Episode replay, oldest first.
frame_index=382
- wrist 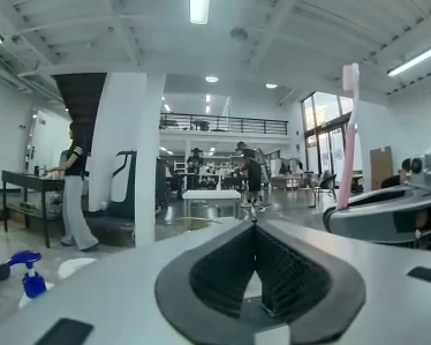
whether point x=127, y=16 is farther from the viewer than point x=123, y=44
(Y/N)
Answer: N
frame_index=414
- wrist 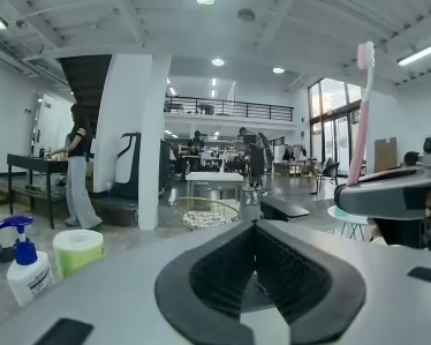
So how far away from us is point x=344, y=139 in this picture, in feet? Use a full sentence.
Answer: Point x=344, y=139 is at a depth of 14.8 ft.
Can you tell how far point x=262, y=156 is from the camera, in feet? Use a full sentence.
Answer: The depth at point x=262, y=156 is 11.3 ft.
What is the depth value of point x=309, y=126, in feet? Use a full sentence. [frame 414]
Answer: Looking through the camera, point x=309, y=126 is about 15.8 ft away.
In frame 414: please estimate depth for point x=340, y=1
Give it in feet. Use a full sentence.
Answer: The z-distance from the camera to point x=340, y=1 is 3.3 ft.
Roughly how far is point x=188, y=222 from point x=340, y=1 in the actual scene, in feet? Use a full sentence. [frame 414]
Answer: Between point x=188, y=222 and point x=340, y=1, the distance is 9.1 ft.
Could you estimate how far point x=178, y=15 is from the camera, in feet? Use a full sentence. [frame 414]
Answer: Point x=178, y=15 sits 5.7 ft from the camera.
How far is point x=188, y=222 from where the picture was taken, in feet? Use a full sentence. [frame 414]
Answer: The estimated depth of point x=188, y=222 from the camera is 4.6 ft.
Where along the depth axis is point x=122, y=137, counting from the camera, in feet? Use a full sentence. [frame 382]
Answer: The camera is separated from point x=122, y=137 by 8.8 ft.
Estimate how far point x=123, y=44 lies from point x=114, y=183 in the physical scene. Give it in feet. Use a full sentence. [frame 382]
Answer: A string stretched from point x=114, y=183 to point x=123, y=44 would measure 6.7 ft.
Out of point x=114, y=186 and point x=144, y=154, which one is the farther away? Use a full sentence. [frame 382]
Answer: When point x=114, y=186 and point x=144, y=154 are compared by camera distance, the farther is point x=114, y=186.
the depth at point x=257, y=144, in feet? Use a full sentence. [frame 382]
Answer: From the lens, point x=257, y=144 is about 16.2 ft away.
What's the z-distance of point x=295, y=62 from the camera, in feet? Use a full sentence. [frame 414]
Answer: From where the picture was taken, point x=295, y=62 is about 7.6 ft away.
